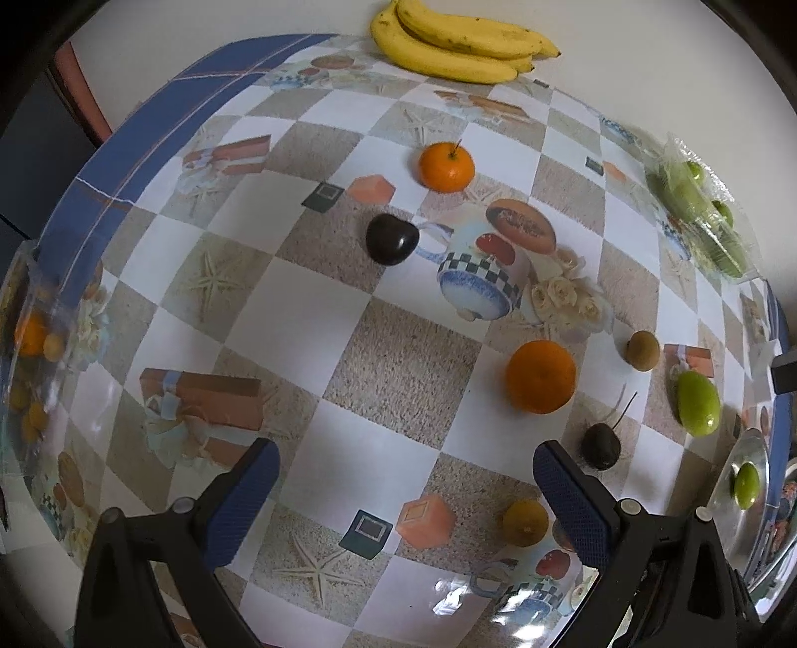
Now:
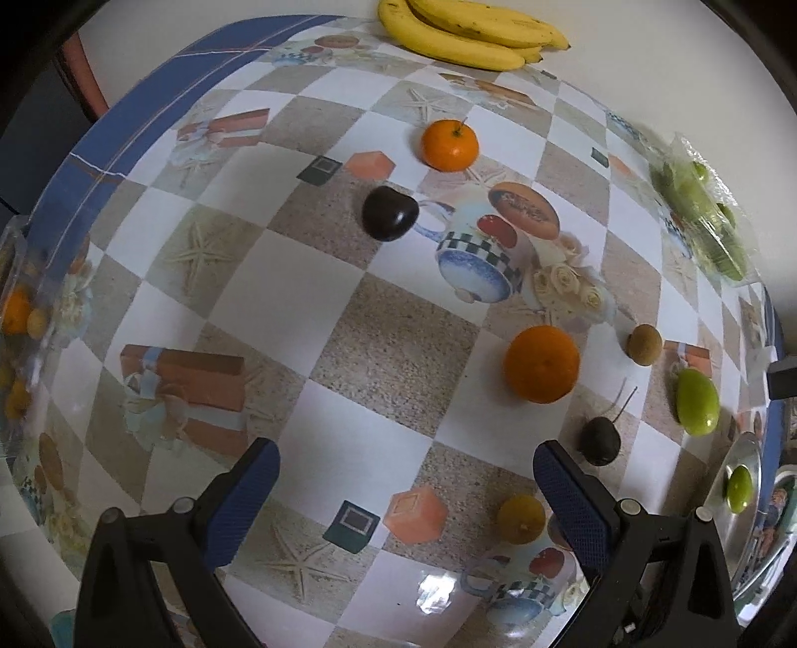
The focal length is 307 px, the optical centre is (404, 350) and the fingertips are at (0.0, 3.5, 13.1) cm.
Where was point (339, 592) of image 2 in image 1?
[355, 596]
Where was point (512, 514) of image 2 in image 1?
[516, 518]
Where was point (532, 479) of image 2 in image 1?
[535, 483]
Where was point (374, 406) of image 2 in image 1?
[384, 422]
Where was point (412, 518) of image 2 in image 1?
[422, 525]
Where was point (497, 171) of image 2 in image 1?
[493, 189]
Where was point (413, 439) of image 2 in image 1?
[422, 451]
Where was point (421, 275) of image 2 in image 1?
[423, 296]
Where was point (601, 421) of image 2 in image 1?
[602, 427]
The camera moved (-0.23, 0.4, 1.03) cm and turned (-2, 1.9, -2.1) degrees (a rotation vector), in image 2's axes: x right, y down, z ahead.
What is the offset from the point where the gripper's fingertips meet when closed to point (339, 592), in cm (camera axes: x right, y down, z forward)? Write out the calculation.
Same point in image 1: (355, 596)
Lens distortion: too large to triangulate
Depth ≈ 12.1 cm
Right of the camera ≈ -3.4 cm
Down from the camera ≈ 12.6 cm
Offset = (right, down, depth) − fingertips = (-3.4, 12.6, 12.1) − (0.0, 3.5, 13.1) = (-3.4, 9.1, -1.0) cm
Is that point where the fingertips would close? no
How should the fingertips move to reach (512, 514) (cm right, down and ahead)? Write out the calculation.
Same point in image 1: (516, 518)
Lens distortion: too large to triangulate
Depth ≈ 12.3 cm
Right of the camera ≈ 5.1 cm
Down from the camera ≈ 7.7 cm
Offset = (right, down, depth) − fingertips = (5.1, 7.7, 12.3) − (0.0, 3.5, 13.1) = (5.1, 4.2, -0.8) cm
Is that point where the fingertips would close? no
